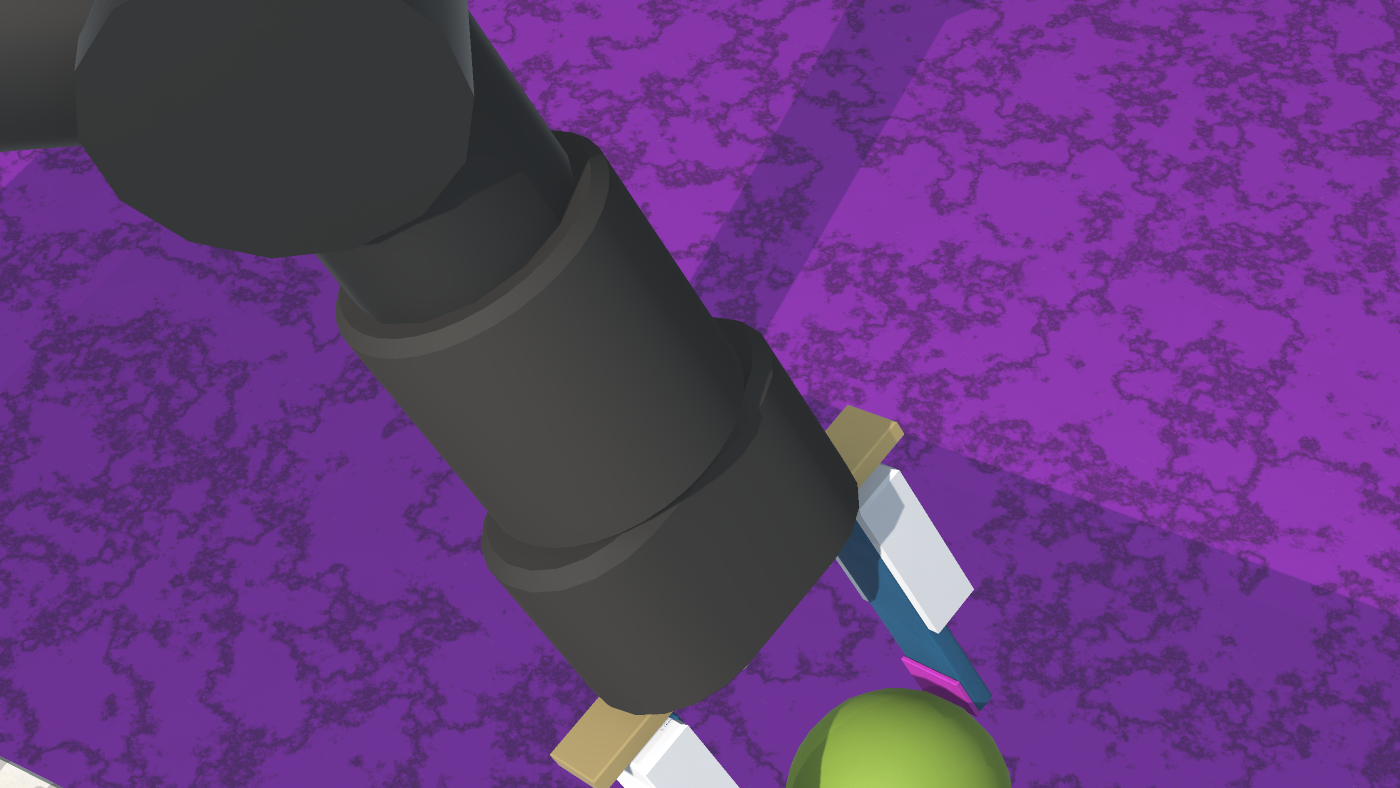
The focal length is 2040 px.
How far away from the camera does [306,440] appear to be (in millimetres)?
1902

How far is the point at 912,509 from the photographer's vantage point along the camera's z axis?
1.795 ft

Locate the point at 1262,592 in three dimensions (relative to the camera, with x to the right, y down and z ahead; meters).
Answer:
(0.485, 0.171, 1.757)

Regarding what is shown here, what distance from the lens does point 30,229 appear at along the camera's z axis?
6.885ft

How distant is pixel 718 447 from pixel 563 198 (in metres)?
0.071

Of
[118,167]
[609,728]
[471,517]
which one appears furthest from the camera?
[471,517]

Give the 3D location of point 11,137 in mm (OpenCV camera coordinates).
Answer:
(-132, -49, 392)

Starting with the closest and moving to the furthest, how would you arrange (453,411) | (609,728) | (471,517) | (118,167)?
(118,167)
(453,411)
(609,728)
(471,517)

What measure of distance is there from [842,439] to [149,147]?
22.3 centimetres

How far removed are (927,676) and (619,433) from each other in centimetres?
18.2

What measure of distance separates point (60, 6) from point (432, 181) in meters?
0.076

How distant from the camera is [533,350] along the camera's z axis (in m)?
0.433

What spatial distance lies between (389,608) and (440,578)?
0.052 metres

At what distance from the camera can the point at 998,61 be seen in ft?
7.295

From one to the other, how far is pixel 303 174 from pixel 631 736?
0.182m

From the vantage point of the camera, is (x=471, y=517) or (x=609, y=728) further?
(x=471, y=517)

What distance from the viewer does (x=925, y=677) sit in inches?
23.51

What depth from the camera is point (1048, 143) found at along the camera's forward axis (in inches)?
84.07

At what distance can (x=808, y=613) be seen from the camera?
1.757 meters

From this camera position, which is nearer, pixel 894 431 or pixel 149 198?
pixel 149 198

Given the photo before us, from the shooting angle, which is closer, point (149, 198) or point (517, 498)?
point (149, 198)

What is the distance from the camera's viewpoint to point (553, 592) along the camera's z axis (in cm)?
47.6

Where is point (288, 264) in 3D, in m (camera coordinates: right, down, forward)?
(-0.415, -0.131, 2.054)
